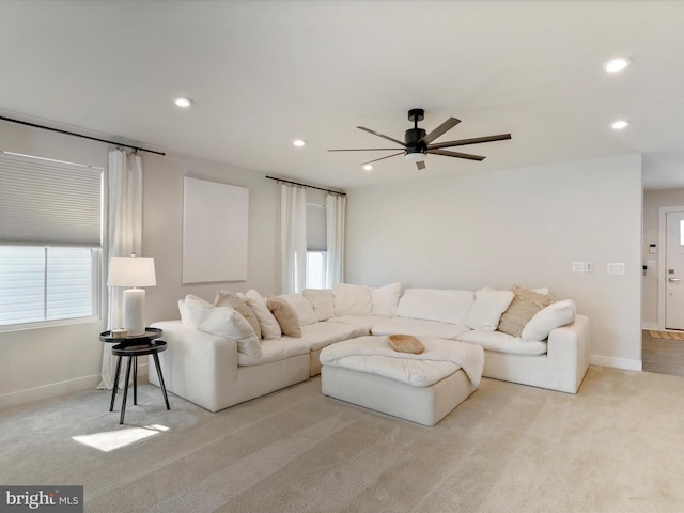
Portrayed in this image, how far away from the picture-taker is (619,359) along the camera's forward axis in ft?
14.6

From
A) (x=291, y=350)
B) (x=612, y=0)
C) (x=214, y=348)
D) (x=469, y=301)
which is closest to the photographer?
(x=612, y=0)

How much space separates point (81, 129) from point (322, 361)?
10.4 feet

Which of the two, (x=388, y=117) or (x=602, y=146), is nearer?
(x=388, y=117)

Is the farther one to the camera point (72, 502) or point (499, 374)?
point (499, 374)

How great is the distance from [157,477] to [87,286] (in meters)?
2.41

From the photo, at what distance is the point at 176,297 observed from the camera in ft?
14.7

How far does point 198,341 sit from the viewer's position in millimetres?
3309

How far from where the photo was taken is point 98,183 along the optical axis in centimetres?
383

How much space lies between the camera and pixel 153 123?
3.47m

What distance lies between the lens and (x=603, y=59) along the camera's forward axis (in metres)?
2.26

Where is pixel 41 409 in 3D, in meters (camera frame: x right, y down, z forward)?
(-2.54, 1.30, 3.20)

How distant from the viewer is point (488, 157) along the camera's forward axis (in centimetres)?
460

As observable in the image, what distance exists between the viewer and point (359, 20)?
192cm

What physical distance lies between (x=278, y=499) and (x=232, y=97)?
2696mm

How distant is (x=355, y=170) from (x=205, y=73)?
9.93 ft

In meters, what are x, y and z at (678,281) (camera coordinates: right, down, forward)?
(5.84, 0.44, 6.59)

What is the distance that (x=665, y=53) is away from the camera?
2.19 metres

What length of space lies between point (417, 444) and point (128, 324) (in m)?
2.64

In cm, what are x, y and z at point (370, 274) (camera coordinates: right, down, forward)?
(49, 31, 657)

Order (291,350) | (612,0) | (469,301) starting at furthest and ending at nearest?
(469,301), (291,350), (612,0)

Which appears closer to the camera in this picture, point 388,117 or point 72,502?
point 72,502

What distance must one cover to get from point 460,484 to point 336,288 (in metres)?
3.77
